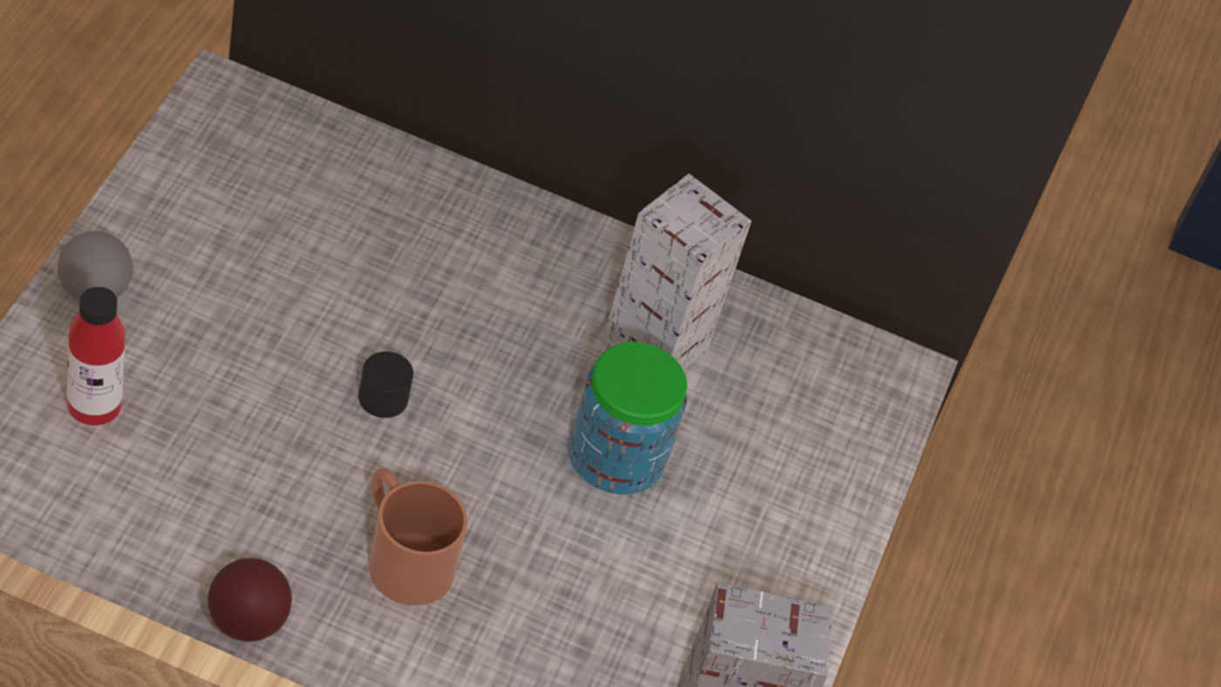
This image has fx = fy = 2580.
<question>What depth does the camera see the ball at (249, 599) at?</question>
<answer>2.02 m.</answer>
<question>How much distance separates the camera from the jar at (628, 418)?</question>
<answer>2.14 m.</answer>
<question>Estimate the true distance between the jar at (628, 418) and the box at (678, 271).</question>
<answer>0.14 m.</answer>
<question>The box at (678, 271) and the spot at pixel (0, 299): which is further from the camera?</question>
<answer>The spot at pixel (0, 299).</answer>
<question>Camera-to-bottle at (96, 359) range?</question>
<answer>2.10 m.</answer>
